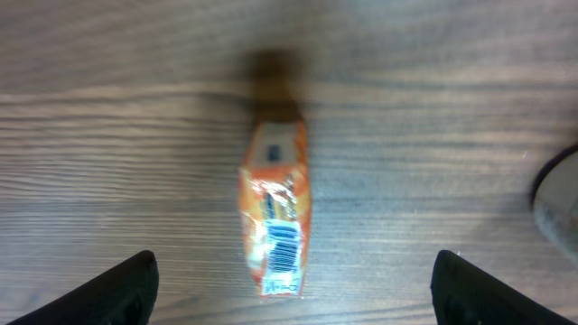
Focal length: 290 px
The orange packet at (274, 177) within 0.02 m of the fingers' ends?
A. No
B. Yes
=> A
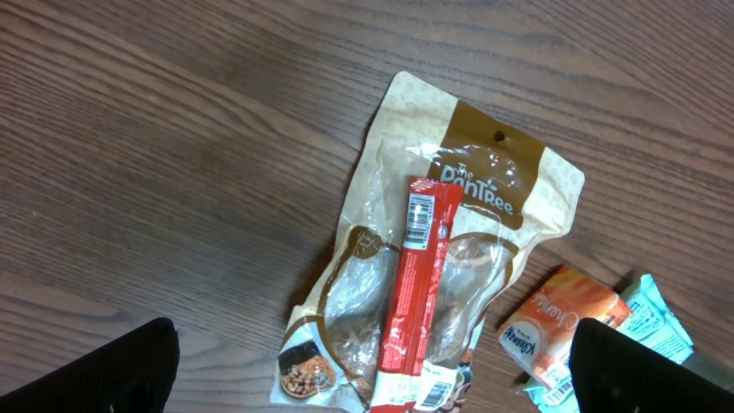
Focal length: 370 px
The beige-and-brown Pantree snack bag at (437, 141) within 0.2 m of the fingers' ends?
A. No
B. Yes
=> B
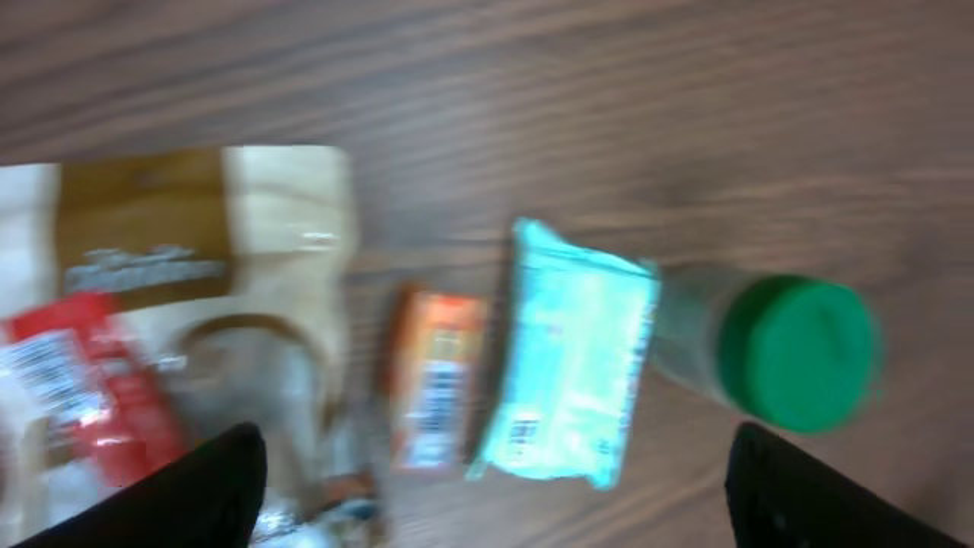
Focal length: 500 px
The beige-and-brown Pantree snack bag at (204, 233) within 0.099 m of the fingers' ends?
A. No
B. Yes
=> A
